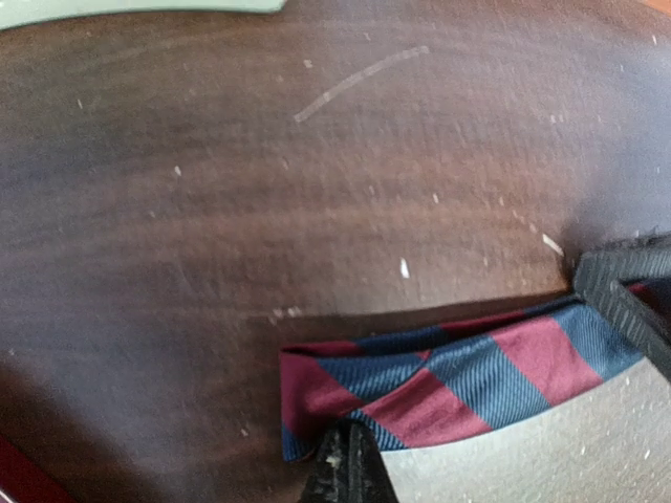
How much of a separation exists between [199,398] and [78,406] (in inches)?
1.68

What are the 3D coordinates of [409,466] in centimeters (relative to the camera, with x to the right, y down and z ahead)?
(2.1, 6.8, 10.2)

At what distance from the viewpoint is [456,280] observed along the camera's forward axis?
0.106 m

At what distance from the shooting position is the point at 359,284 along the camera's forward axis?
0.100 meters

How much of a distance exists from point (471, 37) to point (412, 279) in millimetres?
95

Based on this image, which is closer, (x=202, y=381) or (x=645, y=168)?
(x=202, y=381)

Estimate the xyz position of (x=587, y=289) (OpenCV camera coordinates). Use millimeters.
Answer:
(86, 10, 105)

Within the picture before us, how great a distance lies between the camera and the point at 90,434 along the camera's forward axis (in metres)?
0.082

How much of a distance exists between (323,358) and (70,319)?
0.077m

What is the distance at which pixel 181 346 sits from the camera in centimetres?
8.9

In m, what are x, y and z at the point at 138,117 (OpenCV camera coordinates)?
(-0.062, -0.043, 0.087)

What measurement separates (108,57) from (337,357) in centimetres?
12.2

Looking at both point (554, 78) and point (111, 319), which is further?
point (554, 78)

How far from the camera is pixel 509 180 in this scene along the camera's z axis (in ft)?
0.363

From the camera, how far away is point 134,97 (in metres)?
0.087

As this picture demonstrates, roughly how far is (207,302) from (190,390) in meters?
0.026

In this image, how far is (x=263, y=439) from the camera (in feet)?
0.306

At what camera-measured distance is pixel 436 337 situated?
4.06 inches

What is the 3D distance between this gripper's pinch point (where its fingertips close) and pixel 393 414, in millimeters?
16

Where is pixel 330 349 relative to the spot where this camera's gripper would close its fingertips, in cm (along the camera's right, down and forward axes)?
(-0.5, -2.8, 0.4)

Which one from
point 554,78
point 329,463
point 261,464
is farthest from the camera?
point 554,78

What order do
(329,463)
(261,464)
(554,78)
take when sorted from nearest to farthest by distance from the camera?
(329,463)
(261,464)
(554,78)

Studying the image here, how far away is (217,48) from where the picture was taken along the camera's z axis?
0.302 feet

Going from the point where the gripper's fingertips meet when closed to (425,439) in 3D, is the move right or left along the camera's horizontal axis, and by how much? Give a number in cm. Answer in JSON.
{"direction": "right", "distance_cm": 2.5}

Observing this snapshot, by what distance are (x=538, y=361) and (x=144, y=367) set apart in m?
0.128

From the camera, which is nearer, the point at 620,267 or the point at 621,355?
the point at 620,267

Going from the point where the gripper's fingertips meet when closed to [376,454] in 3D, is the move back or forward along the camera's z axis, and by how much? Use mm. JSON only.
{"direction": "back", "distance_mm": 17}
